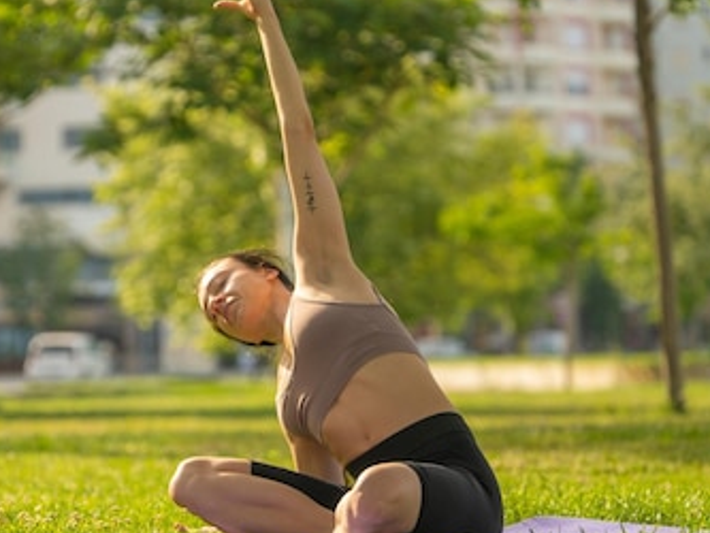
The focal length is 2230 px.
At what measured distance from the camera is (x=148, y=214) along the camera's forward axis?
52.7m

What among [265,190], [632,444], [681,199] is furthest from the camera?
[681,199]

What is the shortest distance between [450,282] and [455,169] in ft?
9.33

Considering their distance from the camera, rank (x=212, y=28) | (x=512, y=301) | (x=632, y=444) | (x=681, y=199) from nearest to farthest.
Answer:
1. (x=632, y=444)
2. (x=212, y=28)
3. (x=681, y=199)
4. (x=512, y=301)

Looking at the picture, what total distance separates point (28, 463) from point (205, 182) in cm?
3596

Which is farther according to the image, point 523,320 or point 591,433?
point 523,320

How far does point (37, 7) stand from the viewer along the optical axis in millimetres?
28185

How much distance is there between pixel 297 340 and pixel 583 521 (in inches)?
69.4

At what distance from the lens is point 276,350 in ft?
27.1

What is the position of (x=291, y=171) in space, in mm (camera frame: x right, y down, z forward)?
(-227, -337, 7921)

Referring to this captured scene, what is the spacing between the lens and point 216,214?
51584mm

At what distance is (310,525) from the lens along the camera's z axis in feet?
25.9

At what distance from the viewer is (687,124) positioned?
204ft

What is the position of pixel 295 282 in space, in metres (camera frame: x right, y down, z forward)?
(-0.22, 0.06, 8.05)

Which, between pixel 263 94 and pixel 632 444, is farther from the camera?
pixel 263 94

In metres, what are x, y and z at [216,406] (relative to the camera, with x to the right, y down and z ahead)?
(-2.09, 2.11, 33.71)

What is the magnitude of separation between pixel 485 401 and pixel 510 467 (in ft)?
61.1

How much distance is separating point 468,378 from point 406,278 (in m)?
3.52

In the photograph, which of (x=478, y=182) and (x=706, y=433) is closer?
(x=706, y=433)

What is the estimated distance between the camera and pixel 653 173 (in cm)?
2298

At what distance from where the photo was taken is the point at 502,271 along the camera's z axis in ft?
184

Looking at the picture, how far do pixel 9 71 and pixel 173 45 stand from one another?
10.6 ft

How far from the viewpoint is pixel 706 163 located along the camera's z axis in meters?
62.0
